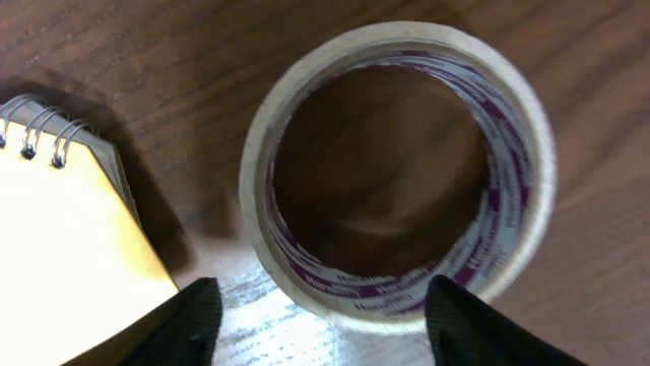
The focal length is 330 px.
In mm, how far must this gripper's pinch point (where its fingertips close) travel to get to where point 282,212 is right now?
35

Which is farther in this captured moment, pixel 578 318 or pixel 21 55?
pixel 578 318

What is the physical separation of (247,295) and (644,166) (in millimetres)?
154

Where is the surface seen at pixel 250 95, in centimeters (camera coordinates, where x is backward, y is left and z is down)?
(-11.0, 2.4, -2.9)

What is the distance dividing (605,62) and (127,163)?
16.8cm

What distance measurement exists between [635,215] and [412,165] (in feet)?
0.291

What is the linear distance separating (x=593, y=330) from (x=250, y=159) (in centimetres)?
15.1

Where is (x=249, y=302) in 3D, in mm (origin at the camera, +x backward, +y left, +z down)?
(-123, 27, 45)

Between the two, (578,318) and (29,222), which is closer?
(29,222)

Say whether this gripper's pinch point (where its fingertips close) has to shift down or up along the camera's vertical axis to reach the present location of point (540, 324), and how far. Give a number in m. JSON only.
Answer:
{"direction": "down", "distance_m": 0.022}

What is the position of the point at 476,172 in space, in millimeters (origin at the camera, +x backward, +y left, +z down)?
(-118, -55, -3)

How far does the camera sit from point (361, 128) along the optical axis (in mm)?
113

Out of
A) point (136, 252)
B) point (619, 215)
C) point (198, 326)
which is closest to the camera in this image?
point (198, 326)

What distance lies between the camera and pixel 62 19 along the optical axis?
10.3 cm

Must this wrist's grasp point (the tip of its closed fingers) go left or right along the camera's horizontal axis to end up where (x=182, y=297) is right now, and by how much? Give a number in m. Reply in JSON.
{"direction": "left", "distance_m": 0.034}

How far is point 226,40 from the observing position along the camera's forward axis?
0.348 ft

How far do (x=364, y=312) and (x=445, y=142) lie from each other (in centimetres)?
6.3

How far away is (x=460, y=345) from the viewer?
7.0cm

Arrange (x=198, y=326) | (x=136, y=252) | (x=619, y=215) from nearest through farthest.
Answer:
(x=198, y=326) → (x=136, y=252) → (x=619, y=215)

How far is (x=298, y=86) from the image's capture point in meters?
0.086

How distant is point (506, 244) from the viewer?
0.101m

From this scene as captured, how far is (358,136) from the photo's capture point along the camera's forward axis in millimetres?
114

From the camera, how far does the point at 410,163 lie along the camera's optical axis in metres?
0.116

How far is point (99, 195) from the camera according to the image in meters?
0.098

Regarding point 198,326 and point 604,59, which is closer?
point 198,326

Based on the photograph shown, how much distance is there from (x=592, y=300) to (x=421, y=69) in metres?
0.114

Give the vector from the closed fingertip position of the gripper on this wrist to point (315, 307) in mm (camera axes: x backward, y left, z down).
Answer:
(-3, 2, 3)
